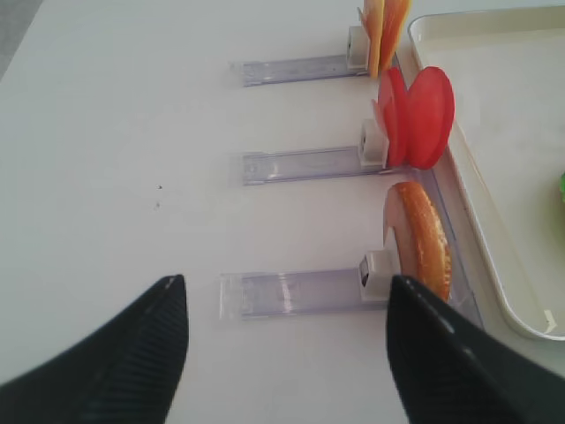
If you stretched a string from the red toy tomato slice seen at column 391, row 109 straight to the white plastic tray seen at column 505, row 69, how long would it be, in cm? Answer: 20.0 centimeters
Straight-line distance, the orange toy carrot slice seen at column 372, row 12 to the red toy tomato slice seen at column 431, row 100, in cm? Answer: 12.6 centimeters
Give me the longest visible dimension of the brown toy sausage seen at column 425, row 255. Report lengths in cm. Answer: 7.5 centimeters
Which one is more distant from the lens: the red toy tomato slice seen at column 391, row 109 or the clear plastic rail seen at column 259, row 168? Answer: The clear plastic rail
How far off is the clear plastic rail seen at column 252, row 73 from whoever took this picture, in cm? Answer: 48.7 centimeters
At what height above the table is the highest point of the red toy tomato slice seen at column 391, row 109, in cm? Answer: 8.1 centimeters
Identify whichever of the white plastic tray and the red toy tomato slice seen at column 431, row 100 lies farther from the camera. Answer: The white plastic tray
